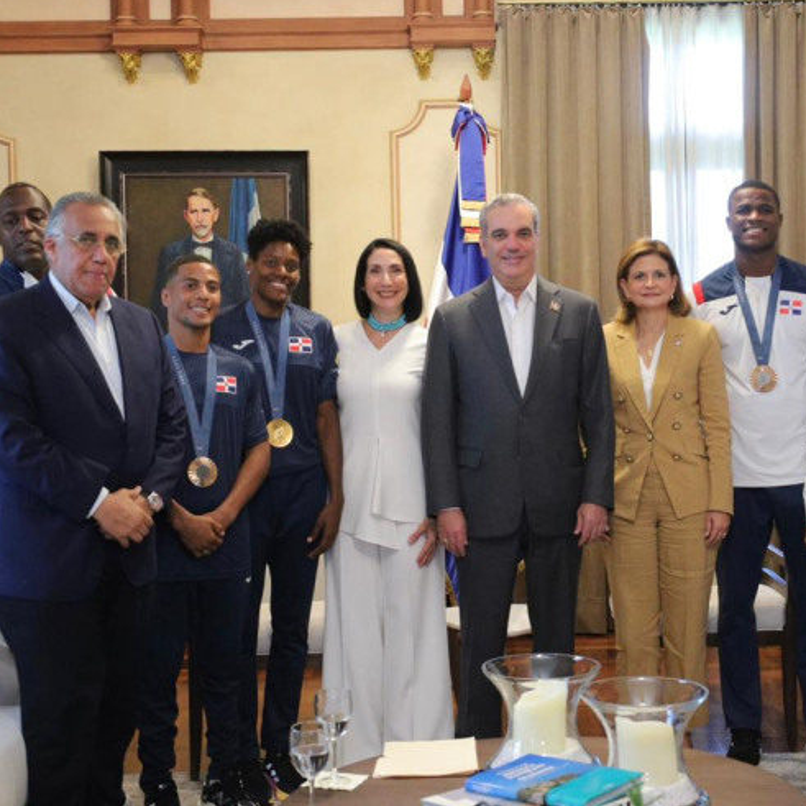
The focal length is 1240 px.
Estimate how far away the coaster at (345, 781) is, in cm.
226.0
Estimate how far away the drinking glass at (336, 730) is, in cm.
228.1
